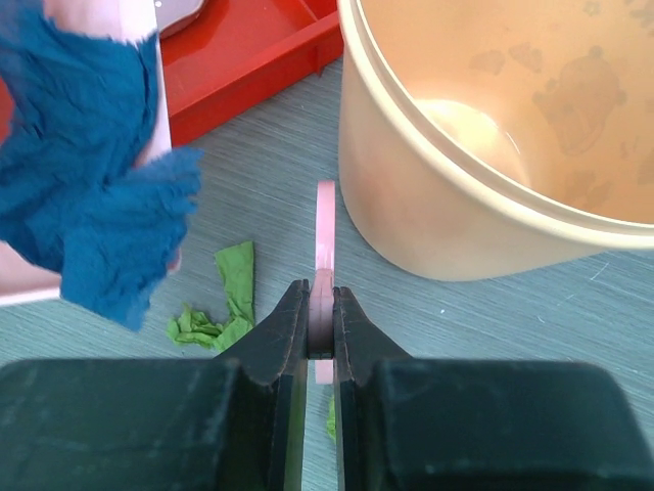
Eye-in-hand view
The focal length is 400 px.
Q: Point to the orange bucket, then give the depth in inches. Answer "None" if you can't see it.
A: (429, 226), 9 in
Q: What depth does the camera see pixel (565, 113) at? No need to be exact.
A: 14 in
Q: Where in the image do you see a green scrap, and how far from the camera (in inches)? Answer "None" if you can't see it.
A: (239, 281), 14 in
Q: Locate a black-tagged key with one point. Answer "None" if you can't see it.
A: None
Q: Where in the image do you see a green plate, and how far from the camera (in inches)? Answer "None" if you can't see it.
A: None
